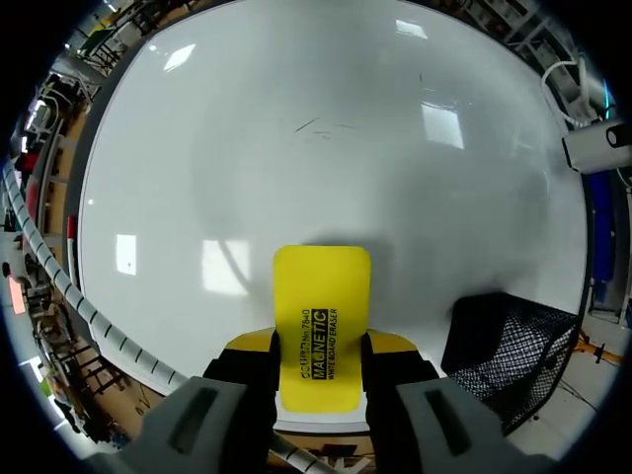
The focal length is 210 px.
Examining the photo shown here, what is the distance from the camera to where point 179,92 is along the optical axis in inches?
5.46

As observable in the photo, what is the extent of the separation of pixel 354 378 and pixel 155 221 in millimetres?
193

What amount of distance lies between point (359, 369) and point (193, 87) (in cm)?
27.7

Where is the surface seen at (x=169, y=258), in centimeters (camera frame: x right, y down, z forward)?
(-12.7, 1.4, 14.0)

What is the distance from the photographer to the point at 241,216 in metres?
0.14

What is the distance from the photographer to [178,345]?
5.58 inches

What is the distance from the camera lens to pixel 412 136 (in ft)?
0.45

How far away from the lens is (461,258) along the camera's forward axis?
0.452ft

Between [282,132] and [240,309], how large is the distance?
13.5cm

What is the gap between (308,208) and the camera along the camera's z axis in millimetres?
139

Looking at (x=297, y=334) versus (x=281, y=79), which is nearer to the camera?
(x=297, y=334)

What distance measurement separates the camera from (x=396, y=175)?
0.14m

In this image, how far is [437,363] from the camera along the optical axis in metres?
0.14

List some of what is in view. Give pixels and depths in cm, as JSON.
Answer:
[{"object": "whiteboard", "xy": [296, 127], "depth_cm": 13.8}]

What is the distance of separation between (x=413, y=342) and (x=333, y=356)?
0.274 feet

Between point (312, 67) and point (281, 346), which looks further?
point (312, 67)

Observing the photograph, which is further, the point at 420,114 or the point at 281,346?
the point at 420,114

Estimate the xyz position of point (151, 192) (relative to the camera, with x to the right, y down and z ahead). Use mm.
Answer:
(-155, -46, 140)
